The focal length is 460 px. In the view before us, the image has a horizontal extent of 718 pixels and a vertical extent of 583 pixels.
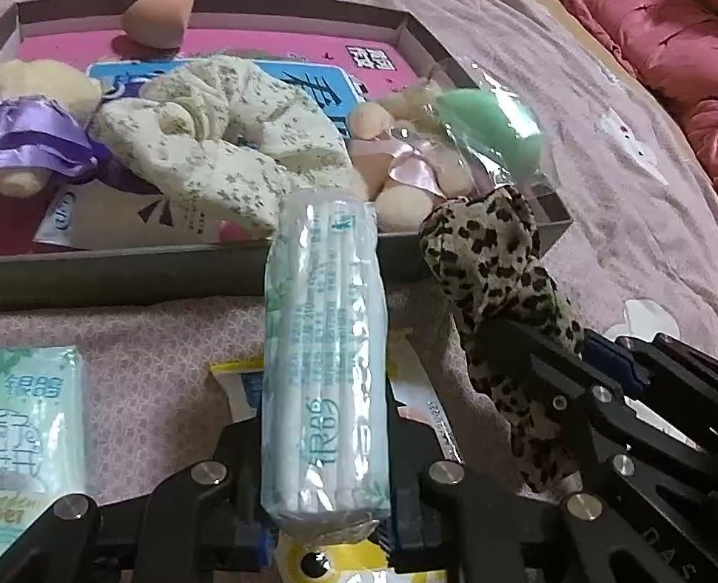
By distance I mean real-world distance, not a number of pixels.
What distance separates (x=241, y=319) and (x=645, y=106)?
55.9cm

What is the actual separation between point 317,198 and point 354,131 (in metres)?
0.10

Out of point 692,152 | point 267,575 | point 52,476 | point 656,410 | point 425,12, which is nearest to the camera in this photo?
point 52,476

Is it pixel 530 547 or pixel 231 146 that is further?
pixel 231 146

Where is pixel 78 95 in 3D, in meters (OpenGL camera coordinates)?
(-0.126, 0.088, -0.162)

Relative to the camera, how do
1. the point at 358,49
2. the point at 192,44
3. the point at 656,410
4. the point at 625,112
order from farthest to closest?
the point at 625,112
the point at 358,49
the point at 192,44
the point at 656,410

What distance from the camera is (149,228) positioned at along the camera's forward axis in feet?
0.50

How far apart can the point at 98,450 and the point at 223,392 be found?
0.164ft

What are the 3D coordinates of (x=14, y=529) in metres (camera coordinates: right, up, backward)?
(-0.094, -0.068, -0.086)

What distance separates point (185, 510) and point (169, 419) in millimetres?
83

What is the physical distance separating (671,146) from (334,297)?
52.4cm

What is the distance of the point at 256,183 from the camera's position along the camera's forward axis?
0.14 meters

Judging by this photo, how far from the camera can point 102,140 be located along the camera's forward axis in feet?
0.41

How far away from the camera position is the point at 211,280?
0.15 meters

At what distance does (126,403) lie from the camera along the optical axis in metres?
0.14

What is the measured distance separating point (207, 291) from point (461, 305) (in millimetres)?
90

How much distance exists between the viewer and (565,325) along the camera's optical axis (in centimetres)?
14.0

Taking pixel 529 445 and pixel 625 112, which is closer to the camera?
pixel 529 445

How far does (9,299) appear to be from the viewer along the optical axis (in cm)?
12.5

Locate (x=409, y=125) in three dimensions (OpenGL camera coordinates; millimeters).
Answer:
(25, 80, -209)

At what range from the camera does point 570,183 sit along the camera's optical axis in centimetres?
29.7

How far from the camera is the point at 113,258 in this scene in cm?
12.6

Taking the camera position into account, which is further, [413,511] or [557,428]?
[557,428]
